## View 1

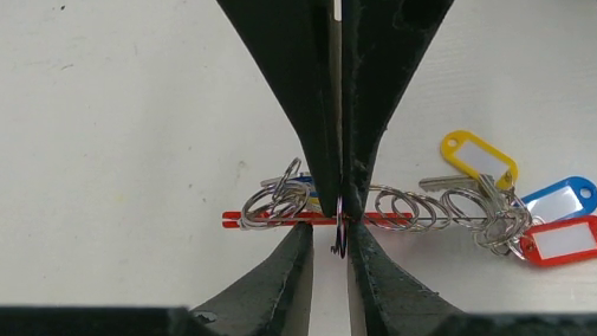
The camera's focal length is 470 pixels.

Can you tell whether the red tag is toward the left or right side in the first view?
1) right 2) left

1

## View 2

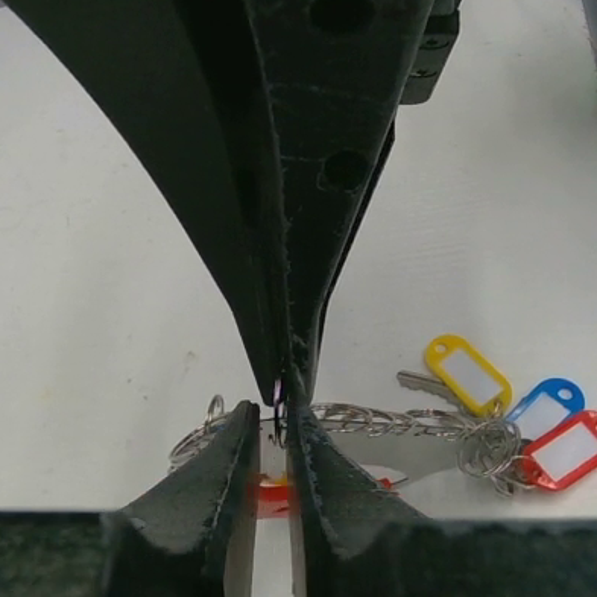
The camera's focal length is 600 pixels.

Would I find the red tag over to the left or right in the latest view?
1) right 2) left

1

